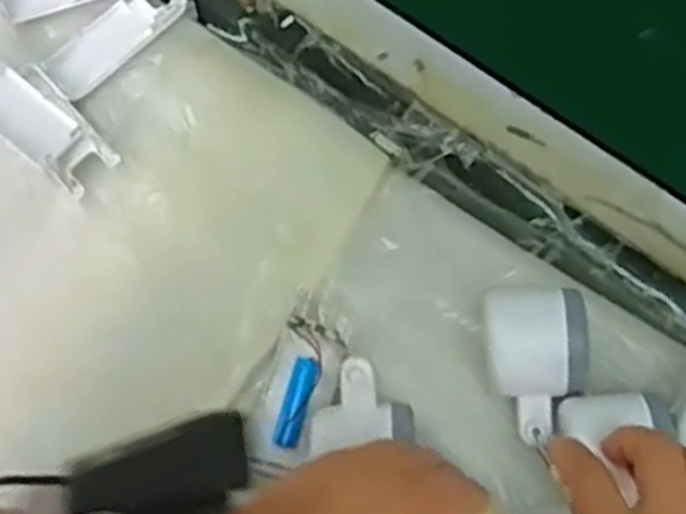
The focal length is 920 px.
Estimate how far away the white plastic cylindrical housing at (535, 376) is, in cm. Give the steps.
Opposite edges: (535, 288), (535, 447)
Actual span ≈ 8.9 cm
Span in the image = 447 − 288 = 159 px
Depth = focal length × actual span / span in the image = 920 × 8.9 / 159 = 51.5 cm
